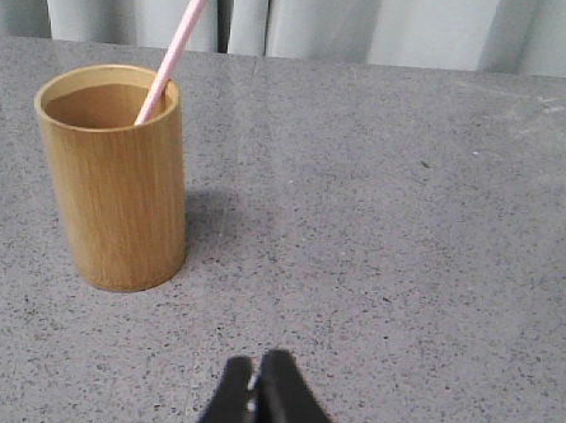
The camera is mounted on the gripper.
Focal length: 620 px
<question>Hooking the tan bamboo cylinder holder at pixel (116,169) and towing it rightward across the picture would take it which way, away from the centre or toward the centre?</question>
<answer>toward the centre</answer>
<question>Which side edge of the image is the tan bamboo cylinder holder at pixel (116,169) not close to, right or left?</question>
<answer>right</answer>
